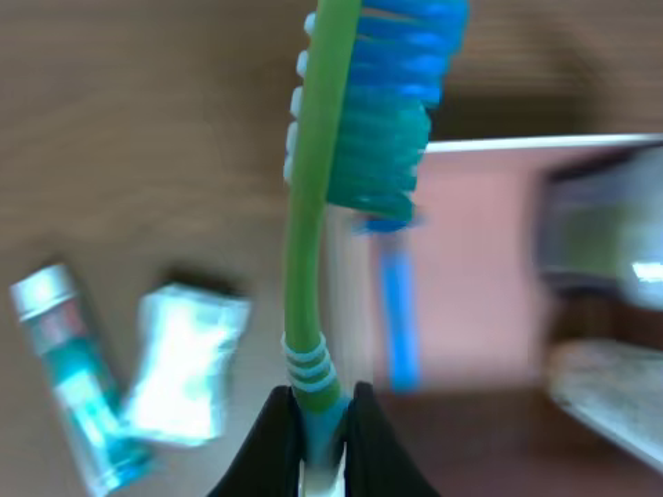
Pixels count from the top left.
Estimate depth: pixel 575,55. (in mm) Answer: 321 mm
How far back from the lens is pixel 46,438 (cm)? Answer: 27.8 cm
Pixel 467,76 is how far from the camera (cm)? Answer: 31.2 cm
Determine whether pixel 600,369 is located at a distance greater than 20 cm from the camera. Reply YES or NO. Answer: YES
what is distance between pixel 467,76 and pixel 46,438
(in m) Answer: 0.369 m
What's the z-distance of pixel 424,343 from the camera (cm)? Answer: 30.6 cm
